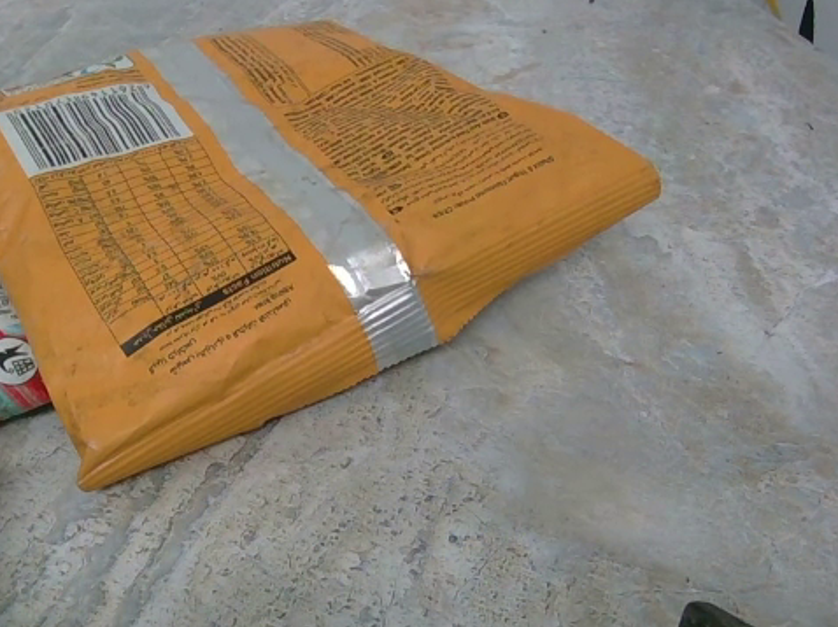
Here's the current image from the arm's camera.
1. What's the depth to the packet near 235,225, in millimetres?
About 164 mm from the camera.
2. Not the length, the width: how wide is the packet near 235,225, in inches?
Approximately 5.7 in.
